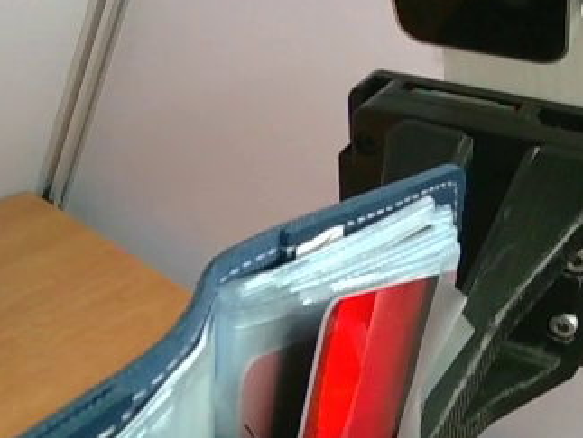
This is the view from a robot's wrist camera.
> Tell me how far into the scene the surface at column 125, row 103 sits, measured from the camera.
Approximately 897 mm
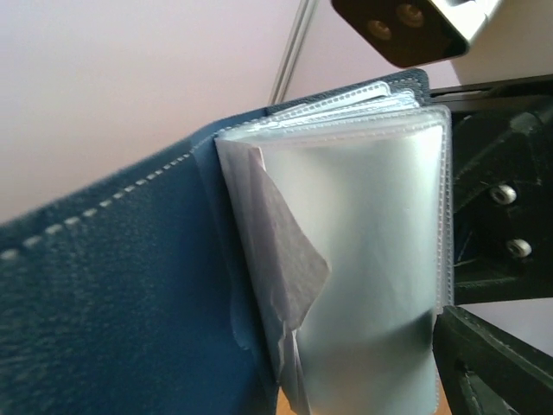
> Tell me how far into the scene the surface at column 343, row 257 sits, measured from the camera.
Approximately 83 mm
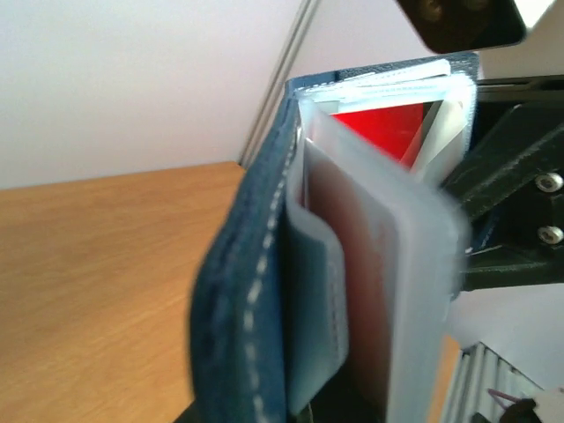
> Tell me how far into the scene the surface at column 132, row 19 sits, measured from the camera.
Approximately 531 mm
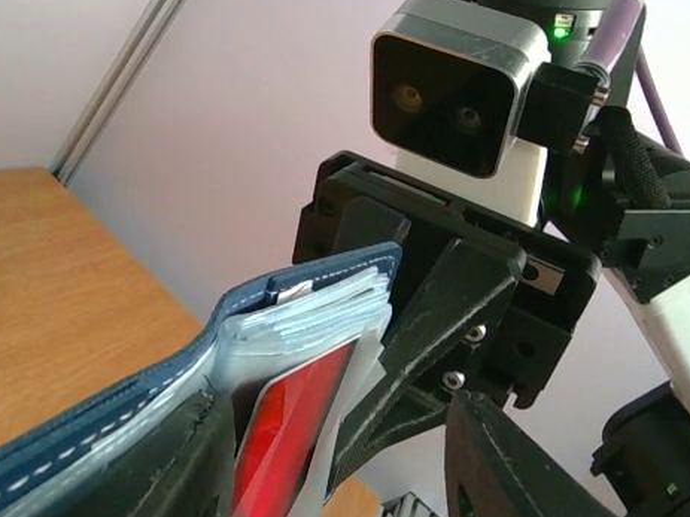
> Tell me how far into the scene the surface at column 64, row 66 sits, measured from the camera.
Approximately 760 mm
